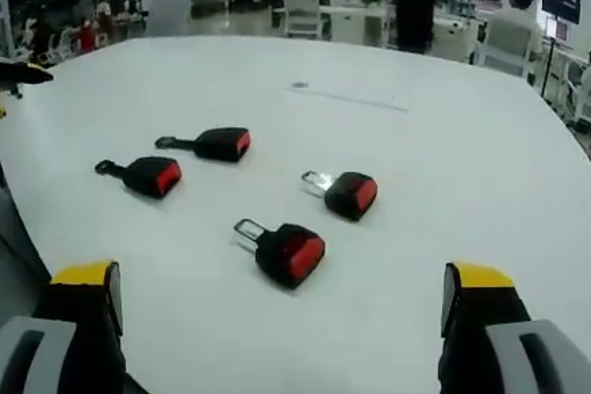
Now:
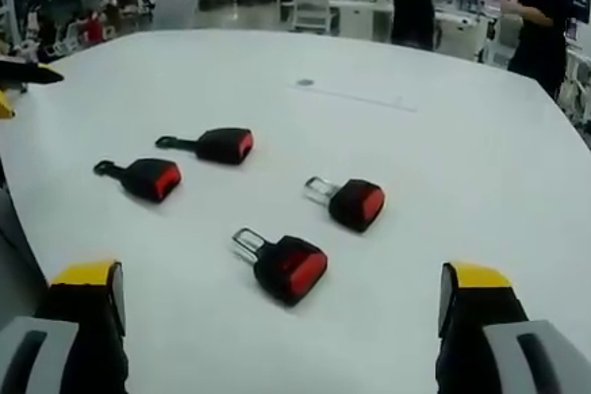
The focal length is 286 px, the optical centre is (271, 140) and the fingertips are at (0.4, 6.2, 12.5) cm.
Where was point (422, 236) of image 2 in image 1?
[415, 224]
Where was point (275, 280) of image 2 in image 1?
[276, 265]
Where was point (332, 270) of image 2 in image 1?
[329, 254]
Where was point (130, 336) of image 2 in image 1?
[127, 334]
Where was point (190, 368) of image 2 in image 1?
[194, 352]
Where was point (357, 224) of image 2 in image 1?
[352, 213]
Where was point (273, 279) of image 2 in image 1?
[274, 264]
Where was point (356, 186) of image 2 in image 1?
[350, 177]
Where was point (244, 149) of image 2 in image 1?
[241, 147]
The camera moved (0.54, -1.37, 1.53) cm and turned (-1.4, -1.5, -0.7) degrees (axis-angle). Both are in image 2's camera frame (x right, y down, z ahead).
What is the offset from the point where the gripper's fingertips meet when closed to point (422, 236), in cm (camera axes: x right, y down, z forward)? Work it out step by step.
Same point in image 1: (415, 224)
Lens distortion: too large to triangulate
Depth by eye ≈ 25.1 cm
Right of the camera ≈ 15.4 cm
Down from the camera ≈ 9.7 cm
From the fingertips = (right, down, depth) − fingertips = (15.4, 9.7, 25.1) − (0.4, 6.2, 12.5) = (15.0, 3.5, 12.6) cm
Between the fingers? no
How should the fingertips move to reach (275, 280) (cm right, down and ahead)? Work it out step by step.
Same point in image 1: (276, 265)
Lens distortion: too large to triangulate
Depth by eye ≈ 20.4 cm
Right of the camera ≈ 0.3 cm
Down from the camera ≈ 10.9 cm
From the fingertips = (right, down, depth) − fingertips = (0.3, 10.9, 20.4) − (0.4, 6.2, 12.5) = (-0.1, 4.7, 7.9) cm
Between the fingers? no
